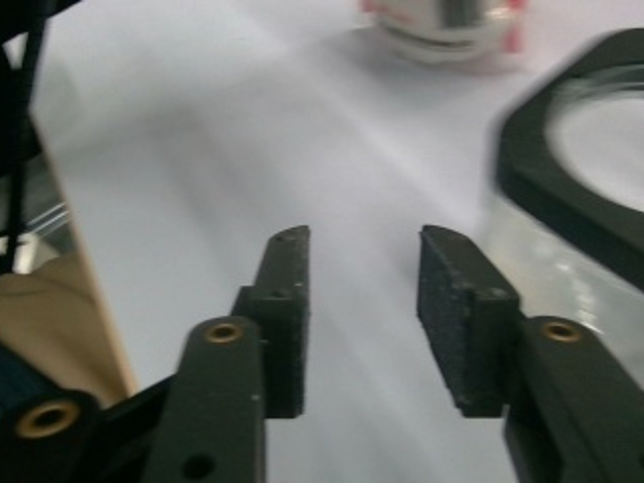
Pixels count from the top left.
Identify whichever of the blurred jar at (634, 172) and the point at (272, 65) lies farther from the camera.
the point at (272, 65)

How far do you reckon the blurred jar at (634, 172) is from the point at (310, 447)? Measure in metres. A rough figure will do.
~0.19 m

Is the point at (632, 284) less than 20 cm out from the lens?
yes

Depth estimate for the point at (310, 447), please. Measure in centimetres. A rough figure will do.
~17 cm

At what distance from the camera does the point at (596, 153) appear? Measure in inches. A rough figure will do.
~8 in

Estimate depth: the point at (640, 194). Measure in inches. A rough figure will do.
~8 in

